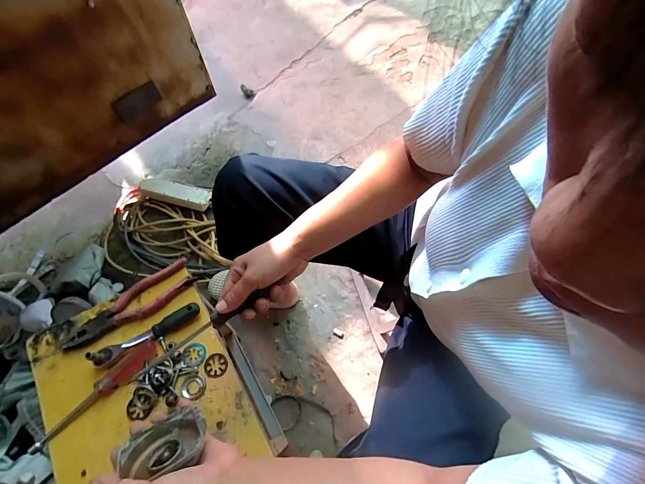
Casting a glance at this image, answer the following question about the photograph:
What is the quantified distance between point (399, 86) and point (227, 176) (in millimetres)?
1046

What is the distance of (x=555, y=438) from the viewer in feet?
0.759

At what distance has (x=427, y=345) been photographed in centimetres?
49.9

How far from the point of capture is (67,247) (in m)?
1.053

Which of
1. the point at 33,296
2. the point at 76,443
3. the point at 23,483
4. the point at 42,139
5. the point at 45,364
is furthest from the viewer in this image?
the point at 33,296

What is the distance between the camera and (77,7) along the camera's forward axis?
68.9 centimetres

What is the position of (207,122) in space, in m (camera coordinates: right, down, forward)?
(-0.450, -0.468, 1.287)

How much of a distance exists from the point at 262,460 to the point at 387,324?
1.894ft

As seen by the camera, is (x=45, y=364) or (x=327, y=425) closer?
(x=45, y=364)

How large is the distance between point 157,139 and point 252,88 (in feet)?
1.412

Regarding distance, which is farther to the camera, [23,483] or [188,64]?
[188,64]

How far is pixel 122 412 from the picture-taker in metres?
0.435

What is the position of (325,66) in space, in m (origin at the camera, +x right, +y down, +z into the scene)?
(0.011, -0.747, 1.397)

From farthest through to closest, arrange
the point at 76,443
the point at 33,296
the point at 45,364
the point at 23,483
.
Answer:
1. the point at 33,296
2. the point at 23,483
3. the point at 45,364
4. the point at 76,443

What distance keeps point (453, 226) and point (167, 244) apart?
0.925m

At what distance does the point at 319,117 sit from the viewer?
50.12 inches

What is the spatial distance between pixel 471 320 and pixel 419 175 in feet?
0.700

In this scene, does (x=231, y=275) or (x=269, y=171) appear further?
(x=269, y=171)

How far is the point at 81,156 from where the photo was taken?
3.106 feet

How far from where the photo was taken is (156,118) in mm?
1023

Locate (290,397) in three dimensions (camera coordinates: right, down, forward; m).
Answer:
(-0.082, 0.398, 0.838)

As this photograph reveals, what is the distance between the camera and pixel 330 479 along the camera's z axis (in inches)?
12.57

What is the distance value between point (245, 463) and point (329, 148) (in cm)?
104.5
